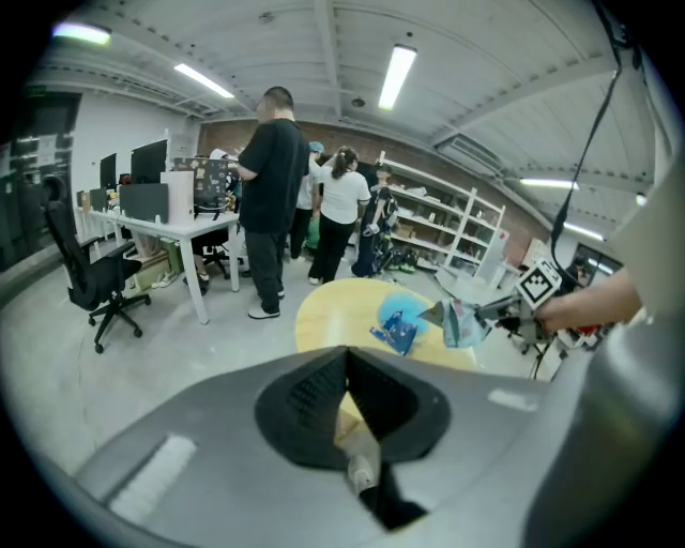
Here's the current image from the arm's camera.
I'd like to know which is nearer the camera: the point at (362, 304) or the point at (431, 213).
the point at (362, 304)

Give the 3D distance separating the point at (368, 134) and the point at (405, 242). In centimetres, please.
246 cm

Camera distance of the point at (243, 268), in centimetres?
185 cm

